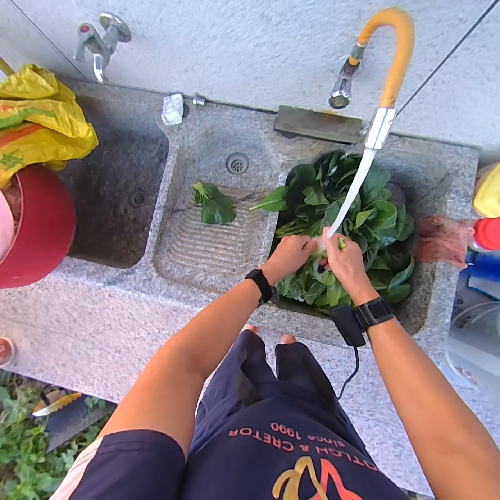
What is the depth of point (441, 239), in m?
0.507
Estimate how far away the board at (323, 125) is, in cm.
53.5
